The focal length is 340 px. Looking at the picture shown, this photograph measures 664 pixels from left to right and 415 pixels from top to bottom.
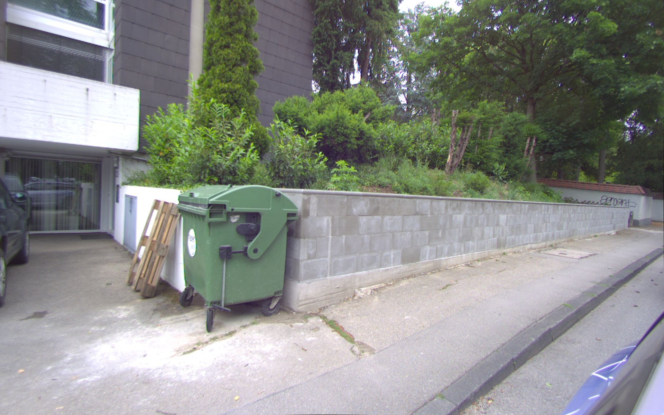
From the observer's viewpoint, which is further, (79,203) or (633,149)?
(633,149)

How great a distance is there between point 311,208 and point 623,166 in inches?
1015

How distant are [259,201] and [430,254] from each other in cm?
344

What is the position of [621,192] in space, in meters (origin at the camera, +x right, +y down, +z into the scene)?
(17.11, -0.62, 19.97)

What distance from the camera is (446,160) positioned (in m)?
12.1

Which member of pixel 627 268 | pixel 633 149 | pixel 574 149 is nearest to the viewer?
pixel 627 268

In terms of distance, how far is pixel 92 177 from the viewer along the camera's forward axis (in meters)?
9.65

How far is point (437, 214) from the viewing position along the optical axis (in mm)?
5938

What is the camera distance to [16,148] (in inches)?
334

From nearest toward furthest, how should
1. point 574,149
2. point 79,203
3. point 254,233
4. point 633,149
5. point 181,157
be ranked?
point 254,233 < point 181,157 < point 79,203 < point 574,149 < point 633,149

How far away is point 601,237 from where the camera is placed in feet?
40.1

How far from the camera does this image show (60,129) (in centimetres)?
682

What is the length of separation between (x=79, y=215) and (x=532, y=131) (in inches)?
677

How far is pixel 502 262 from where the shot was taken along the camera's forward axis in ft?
22.2

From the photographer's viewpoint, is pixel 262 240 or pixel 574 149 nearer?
pixel 262 240

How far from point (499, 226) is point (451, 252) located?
2.00m

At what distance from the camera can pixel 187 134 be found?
5.13 meters

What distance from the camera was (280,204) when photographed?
12.2 feet

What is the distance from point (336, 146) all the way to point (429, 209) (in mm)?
2479

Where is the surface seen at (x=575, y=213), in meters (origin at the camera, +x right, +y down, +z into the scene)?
(8.19, 0.32, 11.33)

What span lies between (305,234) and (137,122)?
19.0 ft

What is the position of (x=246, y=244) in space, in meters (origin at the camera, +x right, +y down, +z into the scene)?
(-0.84, 0.41, 3.54)
